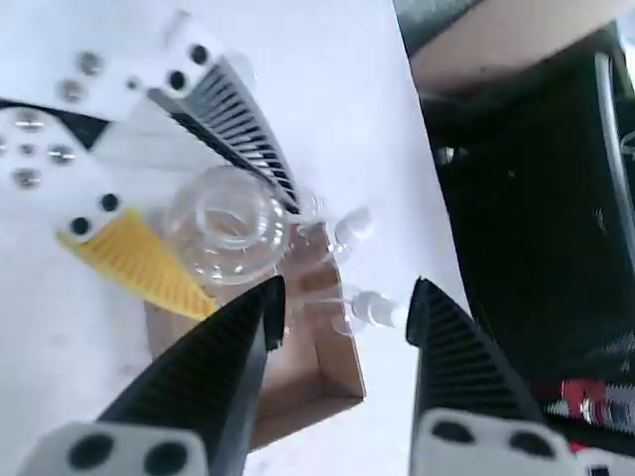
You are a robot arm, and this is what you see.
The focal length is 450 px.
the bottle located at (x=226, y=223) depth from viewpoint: 6.8 in
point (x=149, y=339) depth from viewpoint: 13.7 in
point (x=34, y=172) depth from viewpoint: 4.8 in
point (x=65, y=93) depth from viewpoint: 4.6 in
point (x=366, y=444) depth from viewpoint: 16.8 in
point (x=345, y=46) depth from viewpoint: 23.9 in
